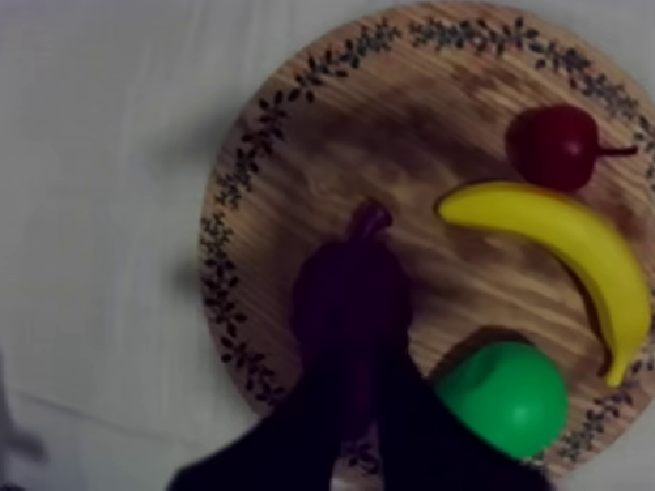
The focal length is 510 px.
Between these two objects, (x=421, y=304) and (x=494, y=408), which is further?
(x=421, y=304)

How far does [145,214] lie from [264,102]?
4.20 inches

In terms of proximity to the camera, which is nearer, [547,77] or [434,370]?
[547,77]

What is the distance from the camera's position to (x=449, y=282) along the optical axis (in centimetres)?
28.0

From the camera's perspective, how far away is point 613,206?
0.26m

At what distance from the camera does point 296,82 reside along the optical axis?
0.915 feet

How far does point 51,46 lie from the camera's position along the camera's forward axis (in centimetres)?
32.4

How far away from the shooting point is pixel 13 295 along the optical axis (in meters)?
0.34

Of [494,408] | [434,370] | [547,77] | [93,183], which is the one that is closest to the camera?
[494,408]

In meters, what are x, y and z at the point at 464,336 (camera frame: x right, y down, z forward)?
(0.078, 0.052, 0.280)

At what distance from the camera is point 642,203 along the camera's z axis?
24.8 centimetres

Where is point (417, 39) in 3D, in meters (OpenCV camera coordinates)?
(0.048, -0.114, 0.261)

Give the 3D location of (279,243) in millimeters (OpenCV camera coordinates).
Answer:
(-28, -1, 295)

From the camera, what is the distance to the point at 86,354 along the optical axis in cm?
33.2

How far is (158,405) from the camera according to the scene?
0.32m

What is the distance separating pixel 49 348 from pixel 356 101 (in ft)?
0.93

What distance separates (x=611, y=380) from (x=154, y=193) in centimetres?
29.9

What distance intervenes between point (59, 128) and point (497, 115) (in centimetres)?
29.5

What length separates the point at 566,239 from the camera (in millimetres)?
234

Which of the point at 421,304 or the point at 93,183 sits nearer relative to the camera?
the point at 421,304

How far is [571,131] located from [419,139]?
86 mm

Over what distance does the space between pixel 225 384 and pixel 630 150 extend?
275 mm

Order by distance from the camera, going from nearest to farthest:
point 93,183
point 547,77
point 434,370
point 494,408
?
point 494,408
point 547,77
point 434,370
point 93,183
